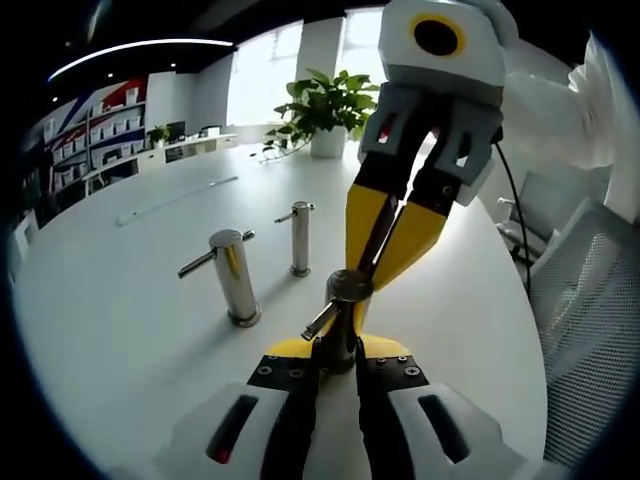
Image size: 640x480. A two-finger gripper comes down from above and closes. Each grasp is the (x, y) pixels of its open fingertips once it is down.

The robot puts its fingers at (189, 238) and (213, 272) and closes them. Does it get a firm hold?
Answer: No

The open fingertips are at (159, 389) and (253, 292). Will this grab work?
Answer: No

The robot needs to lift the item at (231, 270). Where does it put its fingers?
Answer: [[207, 272], [270, 284]]

